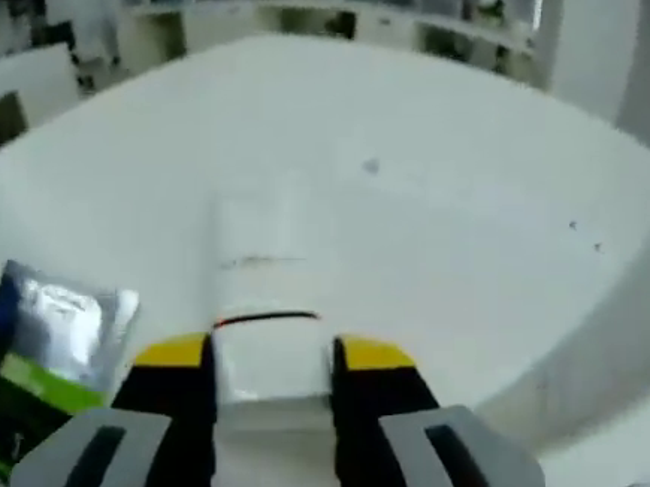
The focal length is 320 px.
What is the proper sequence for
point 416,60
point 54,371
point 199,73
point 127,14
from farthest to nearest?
point 127,14, point 416,60, point 199,73, point 54,371

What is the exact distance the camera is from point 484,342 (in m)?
0.15

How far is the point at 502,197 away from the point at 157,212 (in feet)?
0.90

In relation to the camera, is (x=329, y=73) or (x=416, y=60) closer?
(x=329, y=73)

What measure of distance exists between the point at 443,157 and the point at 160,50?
364.8 centimetres

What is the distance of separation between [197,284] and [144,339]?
4.5cm

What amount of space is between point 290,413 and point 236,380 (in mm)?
24

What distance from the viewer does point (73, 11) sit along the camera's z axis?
2.18 m

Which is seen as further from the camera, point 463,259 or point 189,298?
point 463,259

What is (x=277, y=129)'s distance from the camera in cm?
29.2

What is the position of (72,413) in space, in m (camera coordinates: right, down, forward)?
(-0.116, 0.091, 0.102)

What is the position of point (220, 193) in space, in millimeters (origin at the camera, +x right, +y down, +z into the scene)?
(-77, -36, 222)

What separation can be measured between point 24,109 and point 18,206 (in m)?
1.68

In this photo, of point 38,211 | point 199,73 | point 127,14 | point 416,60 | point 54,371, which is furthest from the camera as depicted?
point 127,14

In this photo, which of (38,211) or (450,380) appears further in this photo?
(38,211)

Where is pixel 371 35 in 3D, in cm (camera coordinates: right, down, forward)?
(34.9, -132.5, 172.6)

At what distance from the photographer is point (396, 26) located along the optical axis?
1624 millimetres

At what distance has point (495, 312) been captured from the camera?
0.548ft

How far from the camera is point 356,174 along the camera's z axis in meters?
0.25

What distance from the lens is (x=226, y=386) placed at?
0.316 ft

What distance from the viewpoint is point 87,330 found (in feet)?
0.45

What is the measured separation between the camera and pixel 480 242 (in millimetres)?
204

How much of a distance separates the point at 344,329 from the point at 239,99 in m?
0.30
